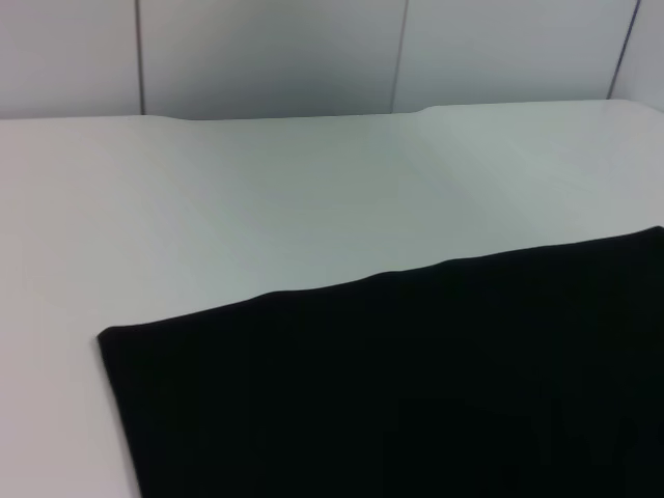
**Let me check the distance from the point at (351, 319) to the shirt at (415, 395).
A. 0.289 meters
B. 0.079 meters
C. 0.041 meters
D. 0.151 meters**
B.

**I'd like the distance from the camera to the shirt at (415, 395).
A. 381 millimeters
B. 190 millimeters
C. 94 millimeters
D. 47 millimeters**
A.

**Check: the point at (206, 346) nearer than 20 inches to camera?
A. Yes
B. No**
A.

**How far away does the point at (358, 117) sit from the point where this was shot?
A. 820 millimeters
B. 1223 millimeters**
A.

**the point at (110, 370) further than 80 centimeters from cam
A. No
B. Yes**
A.

